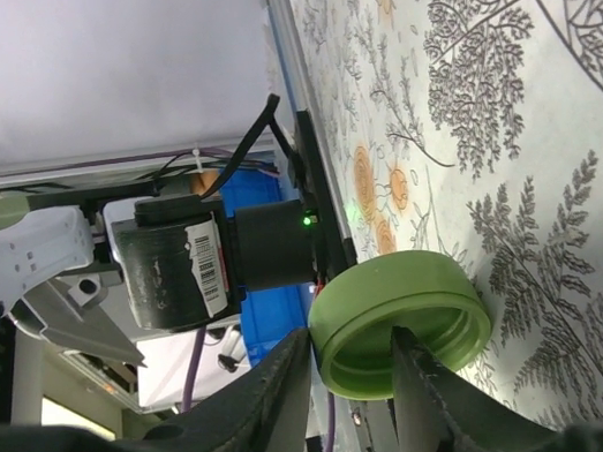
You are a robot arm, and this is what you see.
For alignment with the round green bottle cap, what lateral step should the arm take?
15 millimetres to the right.
Need depth of the round green bottle cap from the camera.
132 millimetres.
